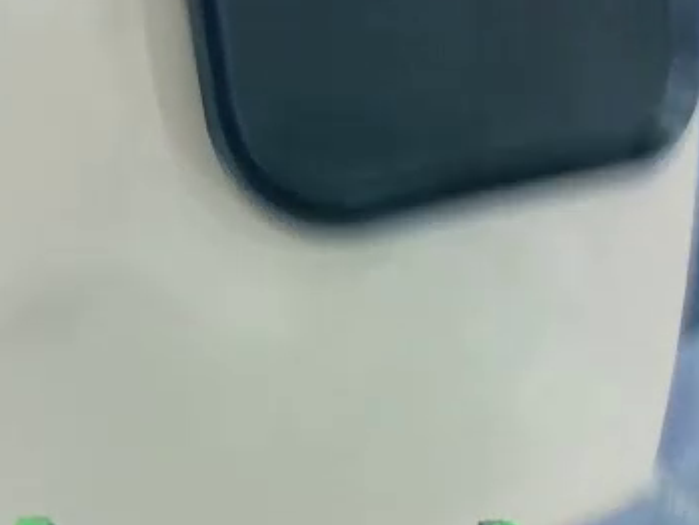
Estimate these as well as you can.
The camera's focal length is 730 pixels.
Compared with the surface at [617, 475], is the surface at [365, 177] farther from the camera? No.
Looking at this photo, what's the depth of the surface at [249, 131]? (Unit: inches) 10.7 inches.
how far the surface at [315, 189] from the surface at [269, 457]
(Unit: inches) 5.1 inches.
Seen from the camera, which is farther off, the surface at [447, 425] or the surface at [315, 189]? The surface at [447, 425].
Is the surface at [397, 279] less than 20 inches from the camera? Yes.
